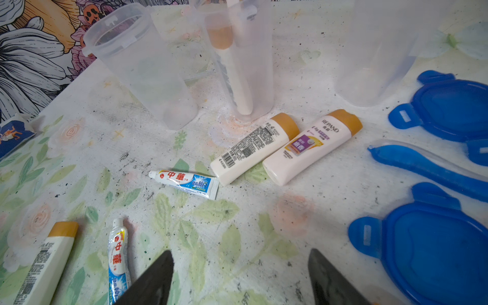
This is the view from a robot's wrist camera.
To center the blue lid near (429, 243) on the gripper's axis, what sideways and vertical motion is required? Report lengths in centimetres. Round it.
16 right, 4 down
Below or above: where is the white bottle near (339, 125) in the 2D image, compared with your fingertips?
above
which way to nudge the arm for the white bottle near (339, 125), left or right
right
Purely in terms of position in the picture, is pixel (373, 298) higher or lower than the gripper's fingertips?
lower
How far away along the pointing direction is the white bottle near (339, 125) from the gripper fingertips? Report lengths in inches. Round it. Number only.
5
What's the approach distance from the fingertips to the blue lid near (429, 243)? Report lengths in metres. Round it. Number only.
0.04
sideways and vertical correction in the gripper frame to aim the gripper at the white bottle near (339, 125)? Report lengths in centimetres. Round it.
11 right, 3 up
